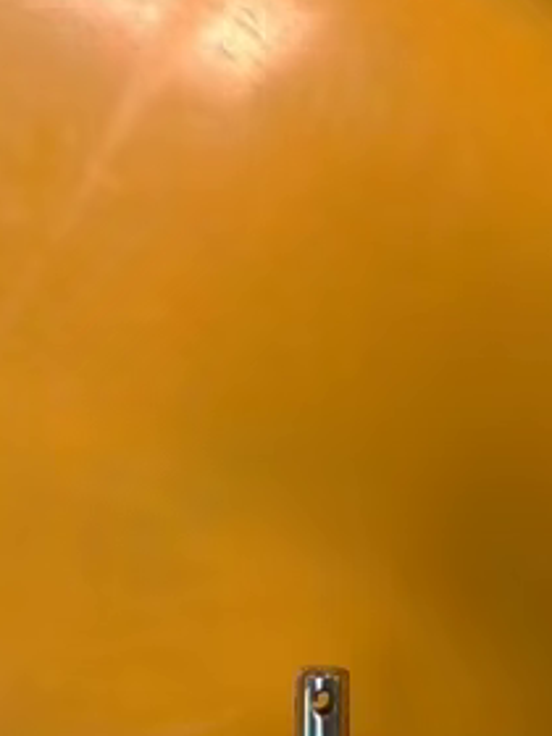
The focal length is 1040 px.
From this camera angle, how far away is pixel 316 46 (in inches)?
4.92

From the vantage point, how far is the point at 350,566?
0.436 feet

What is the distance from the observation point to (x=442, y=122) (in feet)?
0.413

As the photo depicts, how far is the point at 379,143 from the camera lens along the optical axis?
0.126m

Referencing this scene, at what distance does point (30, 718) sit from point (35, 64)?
83mm

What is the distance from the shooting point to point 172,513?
0.132 meters

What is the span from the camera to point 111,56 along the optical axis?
0.411ft

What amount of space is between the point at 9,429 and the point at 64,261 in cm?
2.2

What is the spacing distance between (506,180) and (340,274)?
0.024 m

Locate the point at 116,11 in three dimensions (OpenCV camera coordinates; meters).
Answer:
(-0.019, -0.043, 0.125)

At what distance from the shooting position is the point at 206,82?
12.6cm

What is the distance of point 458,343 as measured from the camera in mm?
129

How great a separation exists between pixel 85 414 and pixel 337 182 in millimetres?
43

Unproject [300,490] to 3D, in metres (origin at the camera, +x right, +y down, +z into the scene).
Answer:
(0.003, 0.016, 0.132)

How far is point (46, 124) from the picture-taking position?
0.127m

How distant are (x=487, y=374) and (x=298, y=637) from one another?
0.042 metres

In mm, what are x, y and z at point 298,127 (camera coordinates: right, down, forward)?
(3, -29, 126)
